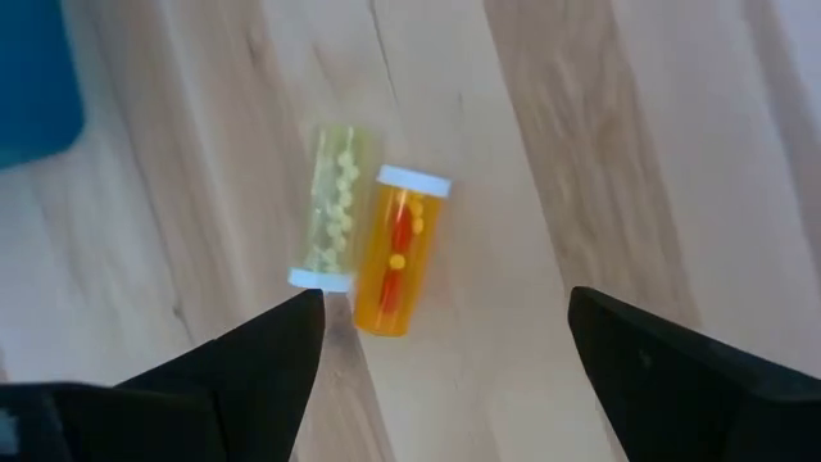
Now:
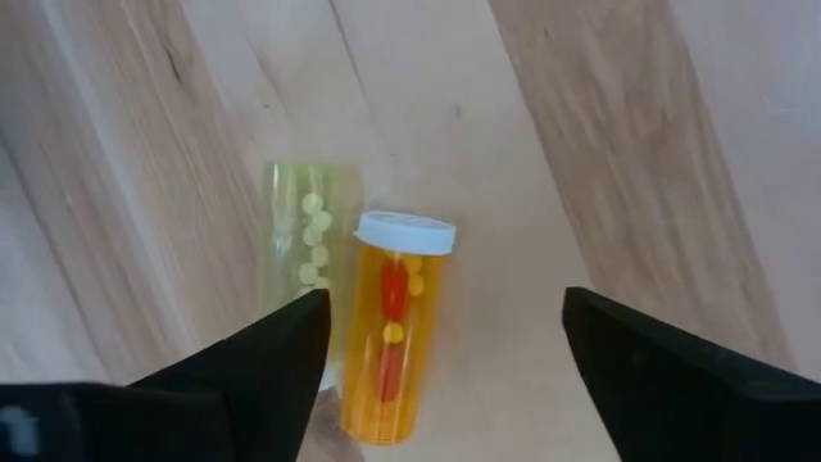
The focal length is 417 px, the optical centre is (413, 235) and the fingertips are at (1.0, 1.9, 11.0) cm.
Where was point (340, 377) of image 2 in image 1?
[356, 287]
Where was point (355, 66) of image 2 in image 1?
[386, 60]
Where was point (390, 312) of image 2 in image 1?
[396, 246]
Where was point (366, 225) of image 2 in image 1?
[385, 171]
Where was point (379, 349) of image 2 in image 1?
[386, 274]
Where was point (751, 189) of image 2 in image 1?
[672, 173]
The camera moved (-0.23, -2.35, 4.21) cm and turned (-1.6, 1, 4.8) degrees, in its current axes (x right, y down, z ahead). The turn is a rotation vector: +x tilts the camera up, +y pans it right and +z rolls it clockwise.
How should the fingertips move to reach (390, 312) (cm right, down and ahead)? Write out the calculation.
In image 1: (396, 246)
Lens distortion: small
Corrected for the turn = (396, 246) rotated by (1.6, -1, -4.8) degrees = (389, 236)
Disparity in y = 236 - 312 = -76 px
Pixels from centre = 236 - 235 = 1 px
Depth = (focal length × move down - pixels from centre × move ahead) / disparity = (417 × (-2.35) - 1 × 4.21) / (-76) = (-979.95 - 4.21) / (-76) = -984.16 / (-76) = 12.9 cm
Right of the camera = (x - centre x) × depth / focal length = (390 - 413) × 12.9 / 417 = -0.7 cm
Down from the camera = (y - centre y) × depth / focal length = (312 - 235) × 12.9 / 417 = 2.4 cm
Offset = (right, down, depth) - fingertips = (-0.7, 2.4, 12.9) - (1.0, 1.9, 11.0) = (-1.7, 0.5, 1.9) cm
Between the fingers? no
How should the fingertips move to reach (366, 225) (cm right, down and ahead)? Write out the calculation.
In image 1: (385, 171)
Lens distortion: small
Corrected for the turn = (385, 171) rotated by (1.6, -1, -4.8) degrees = (372, 162)
Disparity in y = 162 - 225 = -63 px
Pixels from centre = 162 - 235 = -73 px
Depth = (focal length × move down - pixels from centre × move ahead) / disparity = (417 × (-2.35) - (-73) × 4.21) / (-63) = (-979.95 - (-307.33)) / (-63) = -672.62 / (-63) = 10.7 cm
Right of the camera = (x - centre x) × depth / focal length = (366 - 413) × 10.7 / 417 = -1.2 cm
Down from the camera = (y - centre y) × depth / focal length = (225 - 235) × 10.7 / 417 = -0.3 cm
Offset = (right, down, depth) - fingertips = (-1.2, -0.3, 10.7) - (1.0, 1.9, 11.0) = (-2.2, -2.2, -0.3) cm
Between the fingers? no
